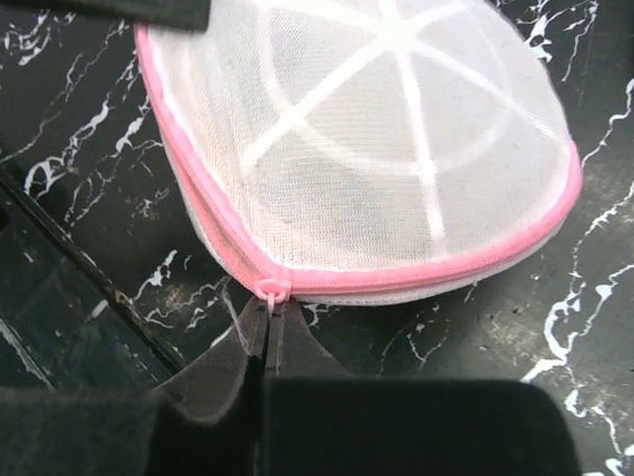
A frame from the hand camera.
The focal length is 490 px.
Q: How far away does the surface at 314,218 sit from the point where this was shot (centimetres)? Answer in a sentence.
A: Looking through the camera, the surface at 314,218 is about 14.2 centimetres away.
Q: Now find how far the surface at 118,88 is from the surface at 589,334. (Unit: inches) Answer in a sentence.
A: Between the surface at 589,334 and the surface at 118,88, the distance is 13.7 inches.
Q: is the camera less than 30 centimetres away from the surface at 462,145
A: yes
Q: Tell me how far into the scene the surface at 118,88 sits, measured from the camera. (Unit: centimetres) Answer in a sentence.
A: From the viewpoint of this photo, the surface at 118,88 is 36.7 centimetres away.
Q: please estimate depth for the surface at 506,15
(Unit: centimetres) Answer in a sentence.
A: Along the camera's viewing axis, the surface at 506,15 is 31.0 centimetres out.
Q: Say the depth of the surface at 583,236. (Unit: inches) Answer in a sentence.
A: In camera coordinates, the surface at 583,236 has a depth of 10.3 inches.
